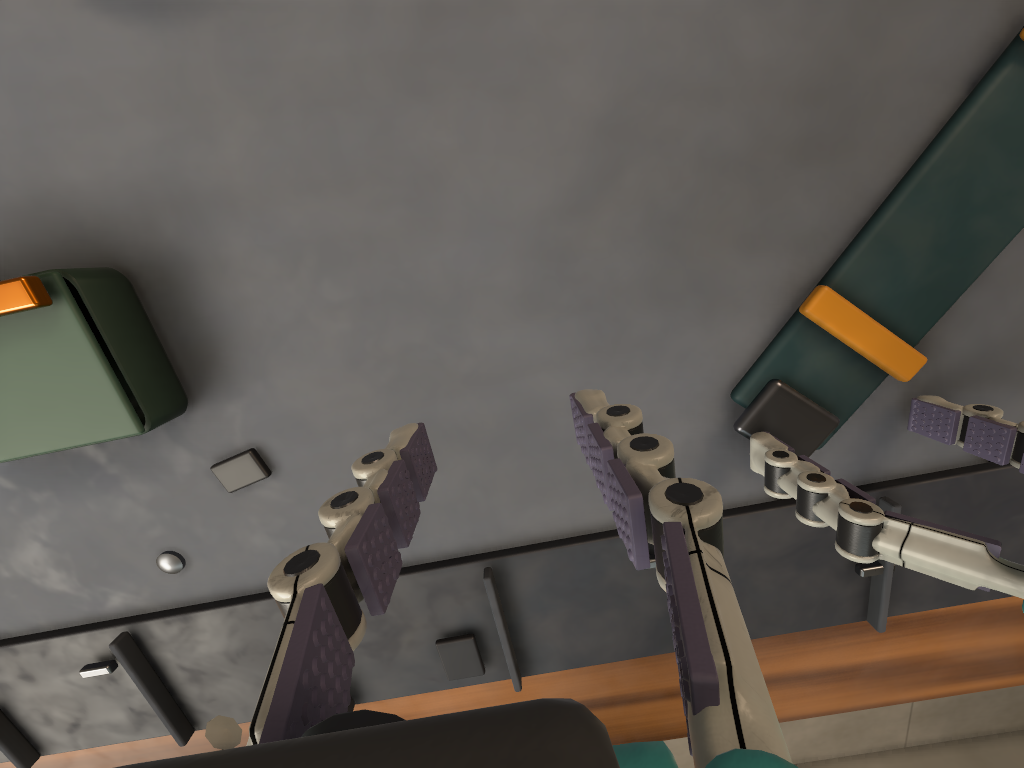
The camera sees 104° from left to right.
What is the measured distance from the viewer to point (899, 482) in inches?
10.71

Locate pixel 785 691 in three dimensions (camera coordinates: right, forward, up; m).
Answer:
(0.245, 0.358, -0.276)

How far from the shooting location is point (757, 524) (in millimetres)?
276

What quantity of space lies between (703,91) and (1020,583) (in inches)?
9.48

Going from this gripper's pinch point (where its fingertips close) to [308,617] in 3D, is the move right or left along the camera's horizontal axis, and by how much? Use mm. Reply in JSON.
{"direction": "left", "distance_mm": 35}

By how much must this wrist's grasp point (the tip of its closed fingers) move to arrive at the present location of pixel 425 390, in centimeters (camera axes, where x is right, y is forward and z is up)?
(-5.0, 10.3, 2.1)

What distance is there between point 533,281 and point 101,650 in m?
0.420

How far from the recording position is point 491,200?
21.7 cm

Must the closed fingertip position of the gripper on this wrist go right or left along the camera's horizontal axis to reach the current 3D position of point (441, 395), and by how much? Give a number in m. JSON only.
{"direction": "left", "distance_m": 0.040}

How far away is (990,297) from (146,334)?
0.493 metres

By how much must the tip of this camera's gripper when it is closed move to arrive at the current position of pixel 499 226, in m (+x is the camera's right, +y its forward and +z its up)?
(-0.003, 0.074, 0.112)

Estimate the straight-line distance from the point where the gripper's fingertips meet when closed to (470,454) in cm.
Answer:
12.2

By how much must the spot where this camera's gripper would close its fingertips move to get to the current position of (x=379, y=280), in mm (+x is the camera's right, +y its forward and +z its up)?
(-72, 81, 85)

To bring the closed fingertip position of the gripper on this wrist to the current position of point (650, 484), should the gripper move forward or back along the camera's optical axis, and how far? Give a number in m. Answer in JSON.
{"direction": "back", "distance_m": 0.050}

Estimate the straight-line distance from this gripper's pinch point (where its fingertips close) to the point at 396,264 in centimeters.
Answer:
13.7

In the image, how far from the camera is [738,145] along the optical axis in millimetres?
211

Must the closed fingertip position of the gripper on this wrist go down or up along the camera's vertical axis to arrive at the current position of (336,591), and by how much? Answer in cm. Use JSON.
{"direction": "down", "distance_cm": 2.2}

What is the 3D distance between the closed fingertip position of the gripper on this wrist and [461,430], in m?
0.116

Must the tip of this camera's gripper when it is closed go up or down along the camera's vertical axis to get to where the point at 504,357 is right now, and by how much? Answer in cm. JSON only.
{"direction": "up", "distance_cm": 4.2}

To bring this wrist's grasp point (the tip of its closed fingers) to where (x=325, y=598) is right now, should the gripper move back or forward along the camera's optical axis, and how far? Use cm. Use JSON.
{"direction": "back", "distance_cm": 6.5}
